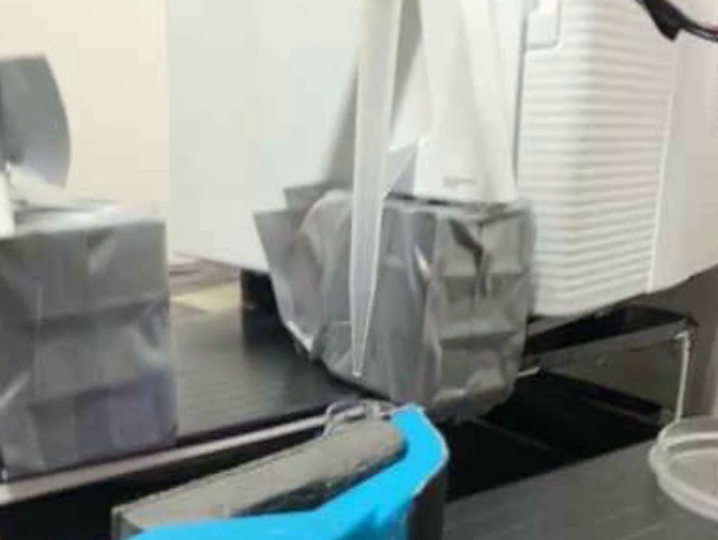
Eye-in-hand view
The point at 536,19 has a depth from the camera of 510 mm.
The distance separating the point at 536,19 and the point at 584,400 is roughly 412 mm.
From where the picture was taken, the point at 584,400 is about 799 mm away.
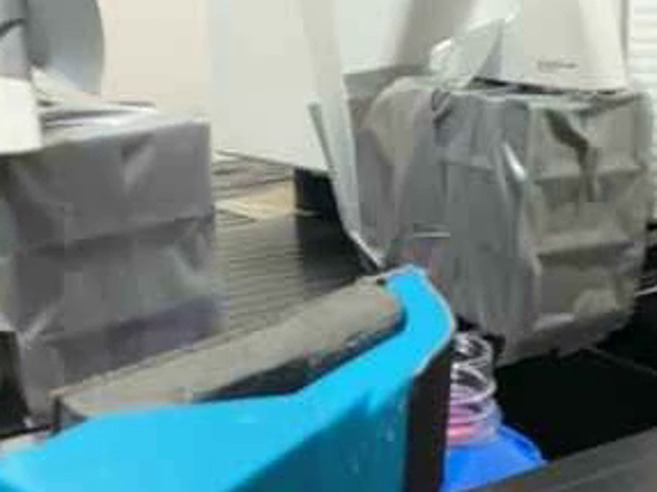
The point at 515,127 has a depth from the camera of 459 mm.
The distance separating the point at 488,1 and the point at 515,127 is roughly 131 mm.
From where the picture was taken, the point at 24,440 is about 397 mm away.
